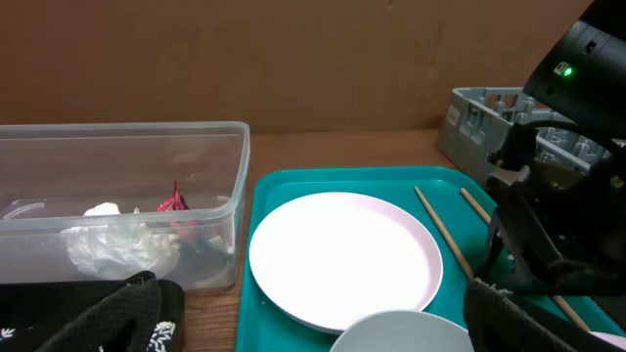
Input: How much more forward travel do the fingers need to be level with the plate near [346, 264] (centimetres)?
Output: Around 17.5 cm
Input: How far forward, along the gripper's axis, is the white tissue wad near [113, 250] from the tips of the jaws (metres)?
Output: Around 0.123 m
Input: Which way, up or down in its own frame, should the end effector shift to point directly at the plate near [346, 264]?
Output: Down
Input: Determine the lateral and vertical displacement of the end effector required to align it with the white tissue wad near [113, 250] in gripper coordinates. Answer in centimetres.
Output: 15.4 cm to the left; 8.7 cm down
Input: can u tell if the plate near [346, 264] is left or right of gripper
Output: Right
